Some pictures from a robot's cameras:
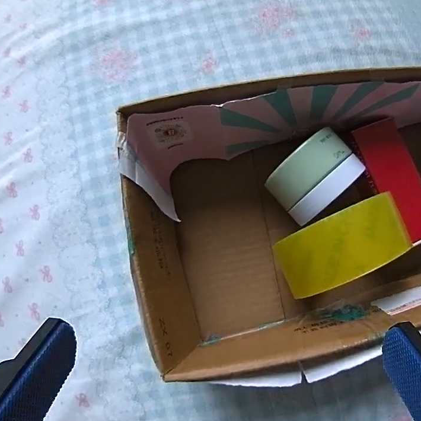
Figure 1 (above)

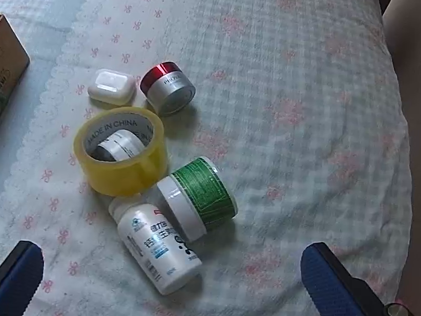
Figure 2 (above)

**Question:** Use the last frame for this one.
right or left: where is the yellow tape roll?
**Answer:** left

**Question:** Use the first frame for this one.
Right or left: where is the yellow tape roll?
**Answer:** right

